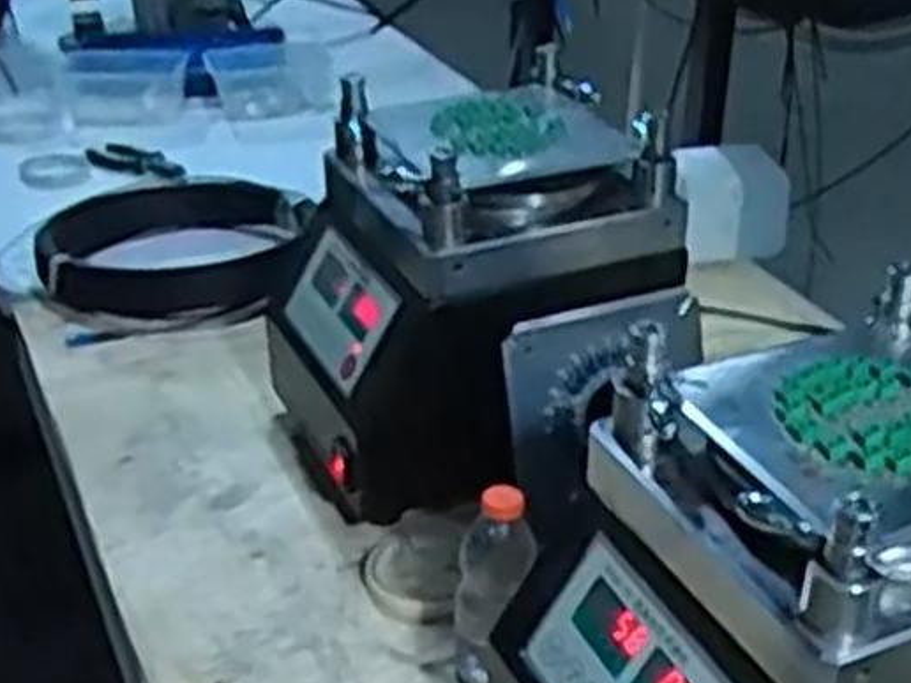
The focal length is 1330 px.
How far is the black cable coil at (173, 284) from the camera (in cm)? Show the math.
Edge pixels: (32, 249), (309, 228)
Physical span ≈ 30.1 cm
Span in the image = √((309 - 32)² + (249 - 228)²) = 278 px
Depth = focal length · physical span / span in the image = 1330 · 30.1 / 278 = 144.0 cm
